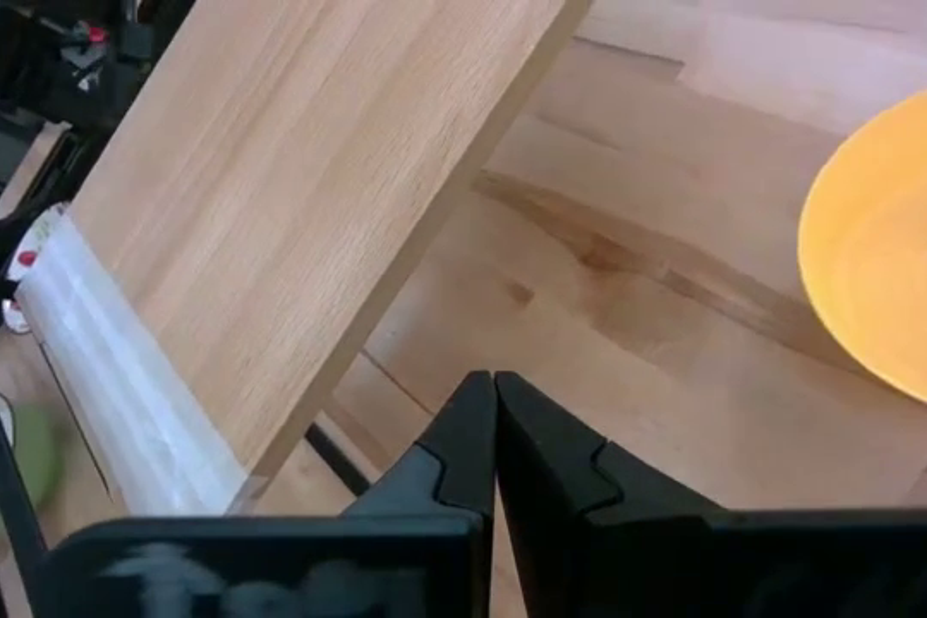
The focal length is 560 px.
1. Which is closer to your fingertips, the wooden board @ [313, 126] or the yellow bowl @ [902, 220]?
My pick is the wooden board.
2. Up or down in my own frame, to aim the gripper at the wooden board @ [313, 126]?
The gripper should go up.
